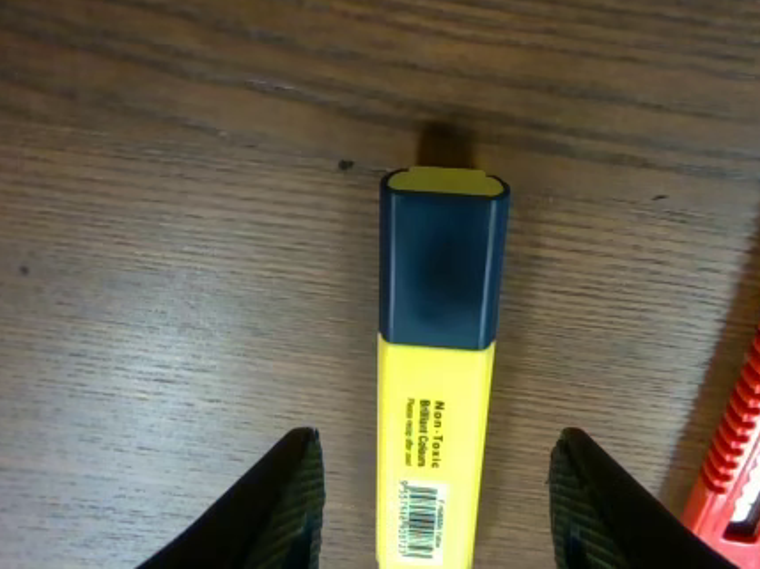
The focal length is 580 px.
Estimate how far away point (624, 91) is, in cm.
11.1
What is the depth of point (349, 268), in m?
0.13
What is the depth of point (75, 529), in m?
0.17
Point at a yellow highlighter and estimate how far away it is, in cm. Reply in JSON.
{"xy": [445, 204], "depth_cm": 10.4}
